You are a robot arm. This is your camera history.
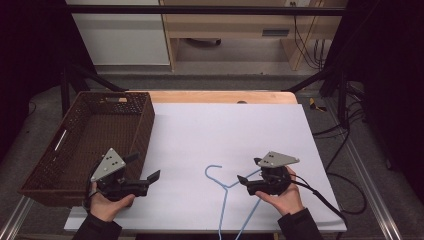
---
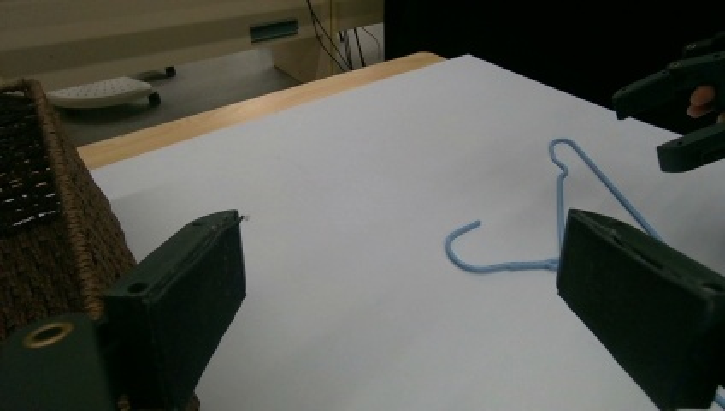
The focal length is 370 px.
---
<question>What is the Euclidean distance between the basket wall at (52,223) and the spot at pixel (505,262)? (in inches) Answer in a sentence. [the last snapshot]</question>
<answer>A straight line from the basket wall at (52,223) to the spot at pixel (505,262) would be 15.5 inches long.</answer>
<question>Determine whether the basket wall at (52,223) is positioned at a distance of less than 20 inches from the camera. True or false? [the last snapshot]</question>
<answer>true</answer>
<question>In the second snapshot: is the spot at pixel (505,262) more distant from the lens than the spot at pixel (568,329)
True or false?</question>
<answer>true</answer>
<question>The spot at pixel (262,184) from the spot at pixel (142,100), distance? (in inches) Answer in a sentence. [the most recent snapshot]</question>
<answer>The distance of the spot at pixel (262,184) from the spot at pixel (142,100) is about 68.4 inches.</answer>
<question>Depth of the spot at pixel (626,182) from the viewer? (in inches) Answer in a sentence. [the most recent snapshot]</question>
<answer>The distance between the lens and the spot at pixel (626,182) is 15.8 inches.</answer>
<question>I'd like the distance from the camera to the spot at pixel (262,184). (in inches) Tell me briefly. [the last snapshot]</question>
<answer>The depth of the spot at pixel (262,184) is 15.0 inches.</answer>
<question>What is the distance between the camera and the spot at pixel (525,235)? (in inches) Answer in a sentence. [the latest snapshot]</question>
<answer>From where the picture was taken, the spot at pixel (525,235) is about 13.3 inches away.</answer>
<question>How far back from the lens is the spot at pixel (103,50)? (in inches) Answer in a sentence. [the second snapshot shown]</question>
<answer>The distance from the camera to the spot at pixel (103,50) is 46.1 inches.</answer>
